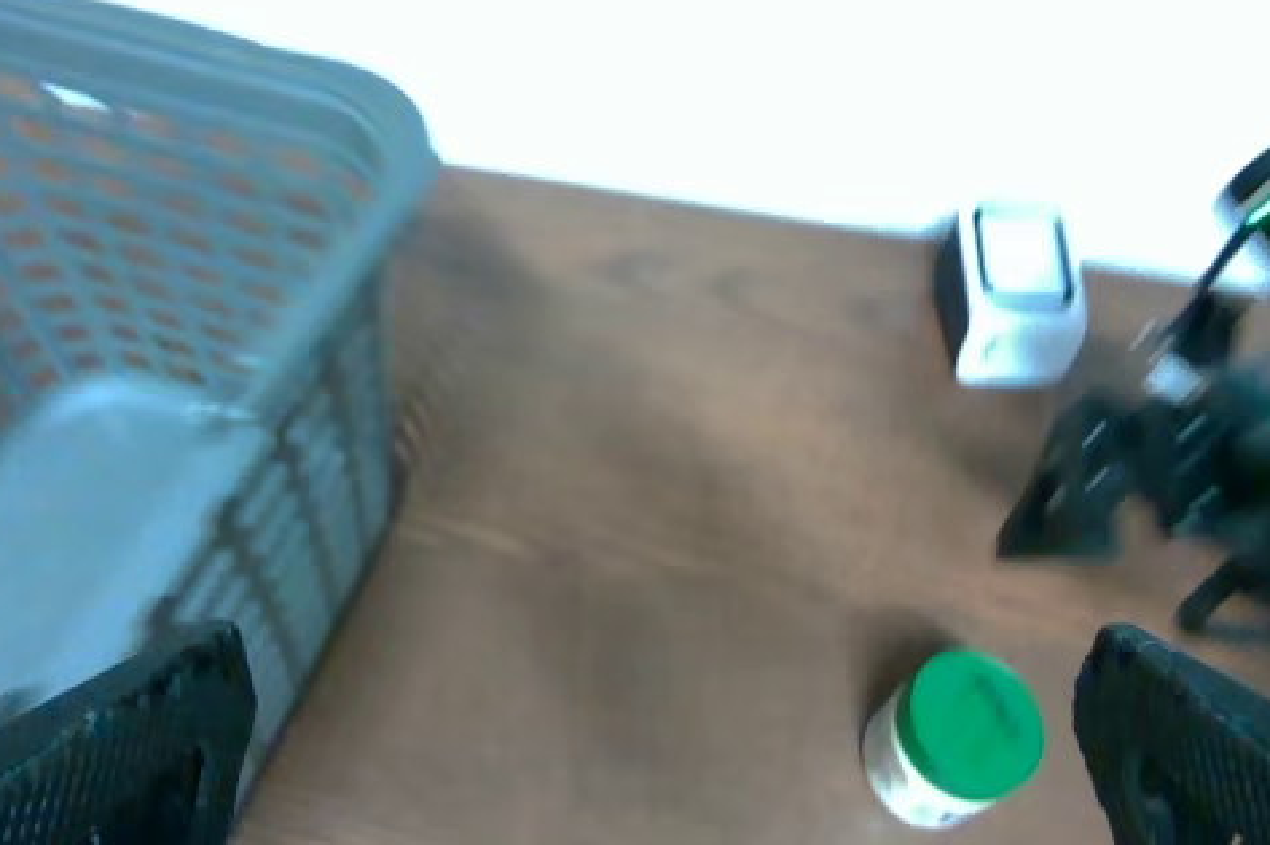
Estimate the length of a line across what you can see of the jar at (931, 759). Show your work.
True size ≈ 9.8 cm
Edge pixels: (881, 801), (1024, 683)
Size in pixels = √((1024 - 881)² + (801 - 683)²) = 185 px
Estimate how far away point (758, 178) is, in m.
0.732
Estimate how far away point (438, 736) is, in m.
0.465
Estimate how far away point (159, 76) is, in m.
0.376
